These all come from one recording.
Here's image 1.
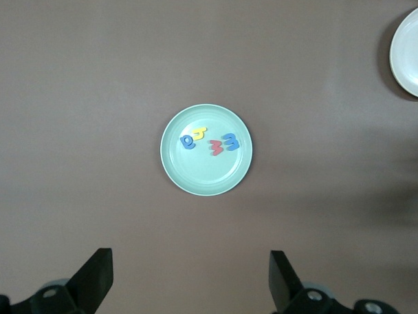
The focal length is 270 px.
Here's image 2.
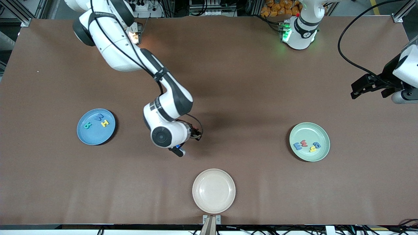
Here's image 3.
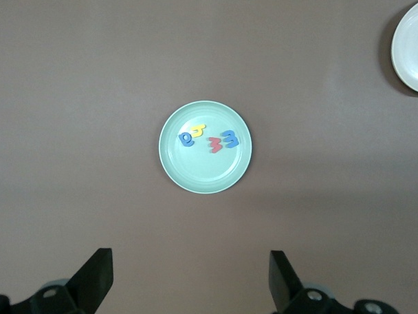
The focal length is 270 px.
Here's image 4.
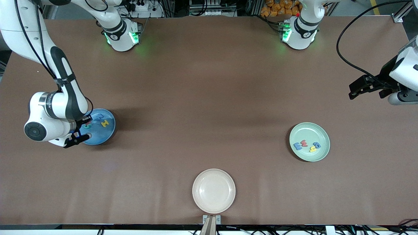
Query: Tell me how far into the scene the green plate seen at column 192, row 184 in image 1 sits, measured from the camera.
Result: It's about 59.5 centimeters away.
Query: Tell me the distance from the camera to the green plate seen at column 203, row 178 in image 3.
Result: Roughly 59.3 centimeters.
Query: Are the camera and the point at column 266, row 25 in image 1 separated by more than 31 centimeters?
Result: yes
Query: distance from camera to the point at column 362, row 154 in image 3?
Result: It's 59.2 centimeters away.
